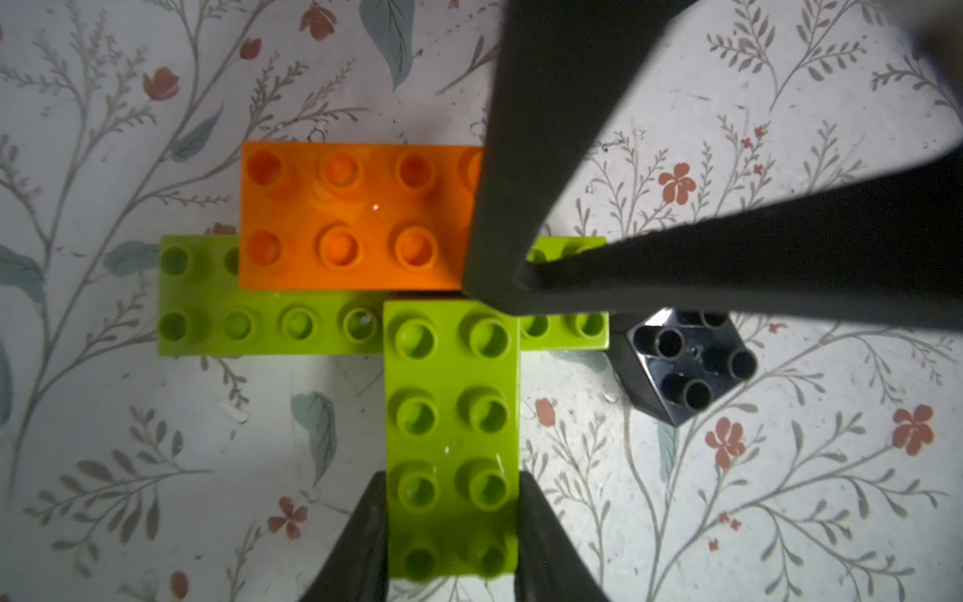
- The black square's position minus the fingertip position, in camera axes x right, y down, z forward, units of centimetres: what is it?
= (6.8, -3.4, 0.3)
